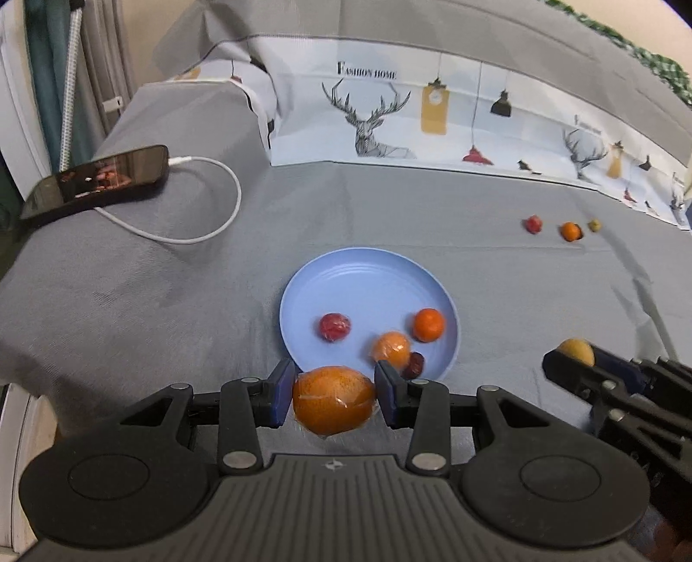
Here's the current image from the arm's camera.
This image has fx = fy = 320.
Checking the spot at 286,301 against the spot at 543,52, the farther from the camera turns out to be the spot at 543,52.
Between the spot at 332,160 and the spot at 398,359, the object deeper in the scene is the spot at 332,160.
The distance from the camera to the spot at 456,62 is 53.6 cm.
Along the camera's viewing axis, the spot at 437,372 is 32.0 cm out.
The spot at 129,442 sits 5.7 cm from the camera.
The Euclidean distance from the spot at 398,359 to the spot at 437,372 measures 4.8 cm.
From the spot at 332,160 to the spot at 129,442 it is 59.1 cm.
